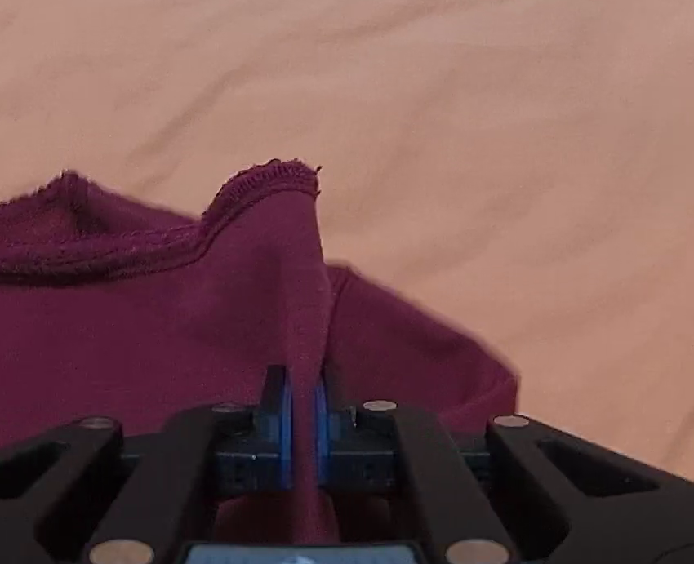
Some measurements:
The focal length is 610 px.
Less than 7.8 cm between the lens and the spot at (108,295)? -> No.
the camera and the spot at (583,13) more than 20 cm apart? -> Yes.
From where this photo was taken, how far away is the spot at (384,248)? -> ~23.0 cm.
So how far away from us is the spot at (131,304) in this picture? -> ~17.3 cm.
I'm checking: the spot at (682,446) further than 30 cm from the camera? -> No.
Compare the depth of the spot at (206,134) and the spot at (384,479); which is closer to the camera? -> The spot at (384,479).
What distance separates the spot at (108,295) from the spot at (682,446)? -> ~20.9 cm.
